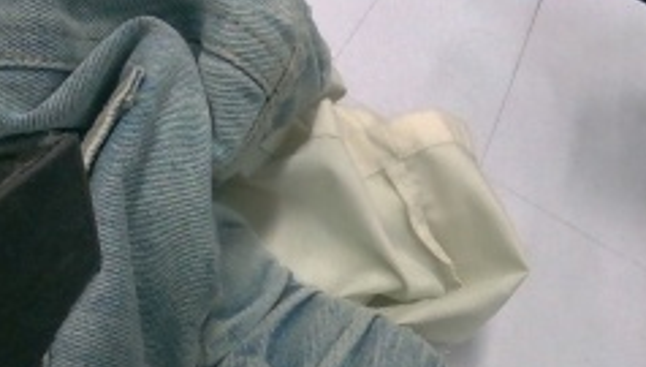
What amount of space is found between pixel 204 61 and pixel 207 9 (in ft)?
0.04

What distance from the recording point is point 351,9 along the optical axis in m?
0.34

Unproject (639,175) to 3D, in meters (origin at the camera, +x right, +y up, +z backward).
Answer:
(0.184, 0.005, -0.333)

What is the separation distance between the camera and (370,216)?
0.638 feet

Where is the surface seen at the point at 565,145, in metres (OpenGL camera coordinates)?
(0.138, 0.022, -0.329)

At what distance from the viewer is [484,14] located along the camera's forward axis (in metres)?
0.38

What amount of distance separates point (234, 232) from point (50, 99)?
0.06 m

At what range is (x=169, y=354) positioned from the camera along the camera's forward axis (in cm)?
14.8

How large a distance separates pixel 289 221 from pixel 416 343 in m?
0.06

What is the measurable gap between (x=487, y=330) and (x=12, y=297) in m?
0.21

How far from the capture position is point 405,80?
0.32m

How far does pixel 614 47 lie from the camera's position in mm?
398

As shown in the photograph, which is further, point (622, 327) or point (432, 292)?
point (622, 327)

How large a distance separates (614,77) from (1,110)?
14.18 inches

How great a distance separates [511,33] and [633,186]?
0.12 meters

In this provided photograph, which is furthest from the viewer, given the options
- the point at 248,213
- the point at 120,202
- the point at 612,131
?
the point at 612,131

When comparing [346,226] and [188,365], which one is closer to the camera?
[188,365]

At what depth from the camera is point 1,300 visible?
2.62 inches

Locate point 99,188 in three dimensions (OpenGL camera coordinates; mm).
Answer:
(-48, -1, -130)

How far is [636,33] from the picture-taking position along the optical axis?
416 millimetres

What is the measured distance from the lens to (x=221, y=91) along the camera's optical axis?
0.15 meters

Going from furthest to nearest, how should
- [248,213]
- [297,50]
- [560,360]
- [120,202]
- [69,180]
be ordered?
[560,360] > [248,213] > [297,50] > [120,202] > [69,180]

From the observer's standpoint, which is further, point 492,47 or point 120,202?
point 492,47
